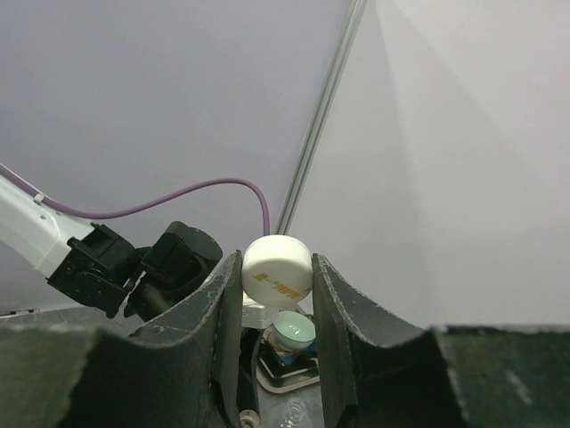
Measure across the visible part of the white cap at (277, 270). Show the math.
True size ≈ 2.9 cm
Endpoints: (277, 235), (277, 306)
Apparent size = 306 − 235 = 71 px
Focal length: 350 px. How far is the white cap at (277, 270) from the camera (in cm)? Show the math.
Depth = focal length × true size / apparent size = 350 × 2.9 / 71 = 14.3 cm
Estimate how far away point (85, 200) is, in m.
0.746
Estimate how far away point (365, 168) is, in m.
0.892
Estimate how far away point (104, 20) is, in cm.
63.0
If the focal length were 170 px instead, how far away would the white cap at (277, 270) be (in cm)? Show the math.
Depth = focal length × true size / apparent size = 170 × 2.9 / 71 = 6.9 cm
